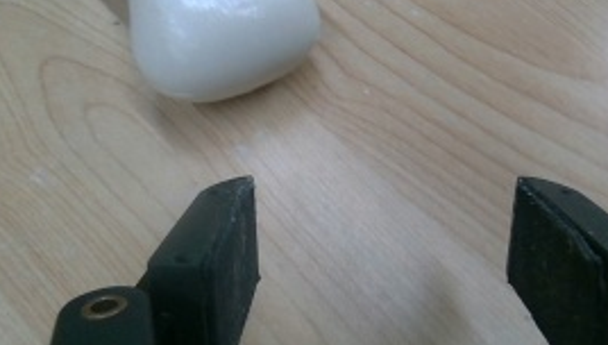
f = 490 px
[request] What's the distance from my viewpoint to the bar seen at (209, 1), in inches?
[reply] 5.1 in or so.
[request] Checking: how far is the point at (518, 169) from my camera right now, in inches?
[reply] Somewhere near 5.5 in.
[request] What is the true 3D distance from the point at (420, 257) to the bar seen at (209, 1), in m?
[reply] Roughly 0.086 m in a straight line.
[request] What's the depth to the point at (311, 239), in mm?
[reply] The camera is 131 mm from the point at (311, 239).
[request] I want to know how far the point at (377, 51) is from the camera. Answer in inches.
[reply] It's about 6.2 in away.
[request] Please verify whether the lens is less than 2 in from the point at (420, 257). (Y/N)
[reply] N
